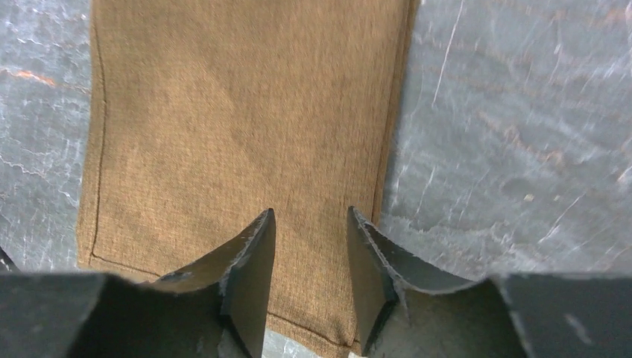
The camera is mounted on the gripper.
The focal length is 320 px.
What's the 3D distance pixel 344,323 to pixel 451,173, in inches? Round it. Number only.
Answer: 4
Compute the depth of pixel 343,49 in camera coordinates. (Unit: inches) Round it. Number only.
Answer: 8
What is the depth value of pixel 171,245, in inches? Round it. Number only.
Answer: 9
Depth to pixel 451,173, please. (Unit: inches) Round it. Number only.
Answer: 7
